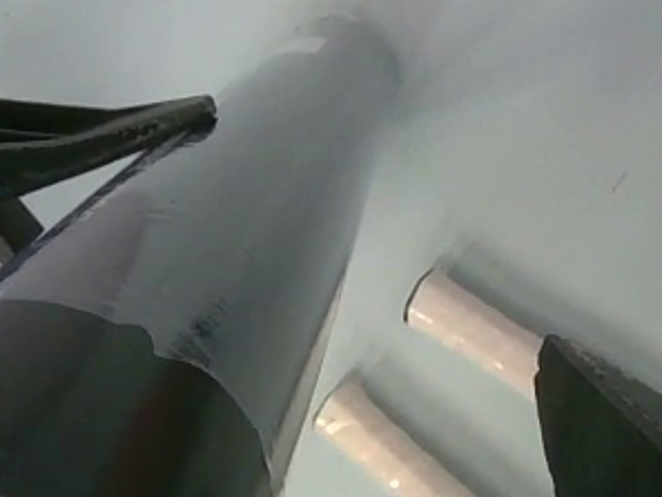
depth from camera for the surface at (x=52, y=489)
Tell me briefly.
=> Close to 87 mm.
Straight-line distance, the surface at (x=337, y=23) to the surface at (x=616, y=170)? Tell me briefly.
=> Roughly 176 mm in a straight line.
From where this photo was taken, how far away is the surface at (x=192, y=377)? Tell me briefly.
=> Approximately 114 mm.
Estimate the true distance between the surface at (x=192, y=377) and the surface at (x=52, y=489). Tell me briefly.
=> About 29 mm, straight-line.
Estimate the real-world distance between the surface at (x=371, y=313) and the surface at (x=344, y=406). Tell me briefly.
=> About 52 mm.
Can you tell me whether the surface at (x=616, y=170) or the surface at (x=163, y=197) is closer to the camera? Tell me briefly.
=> The surface at (x=163, y=197) is closer to the camera.
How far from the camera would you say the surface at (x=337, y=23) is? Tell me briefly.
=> Maybe 483 mm.
